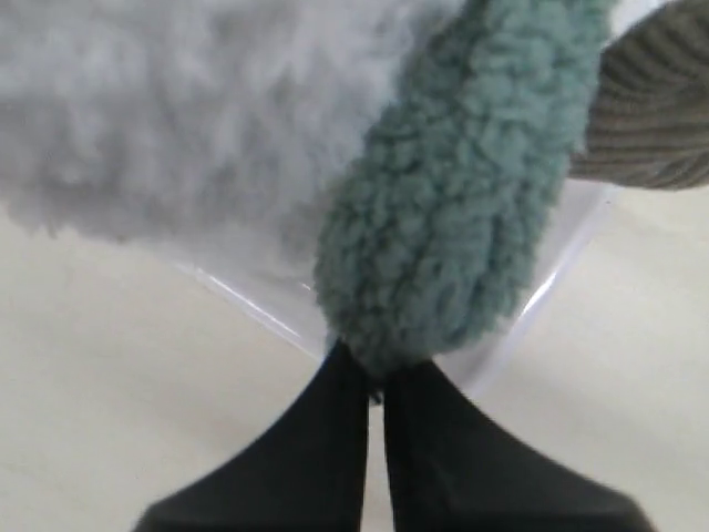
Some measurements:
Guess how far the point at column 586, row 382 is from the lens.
21.4 centimeters
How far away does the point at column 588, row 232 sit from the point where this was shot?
21.0 centimeters
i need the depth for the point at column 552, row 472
6.3 centimeters
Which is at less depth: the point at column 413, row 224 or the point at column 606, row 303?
The point at column 413, row 224
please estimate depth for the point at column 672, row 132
9.0 centimeters
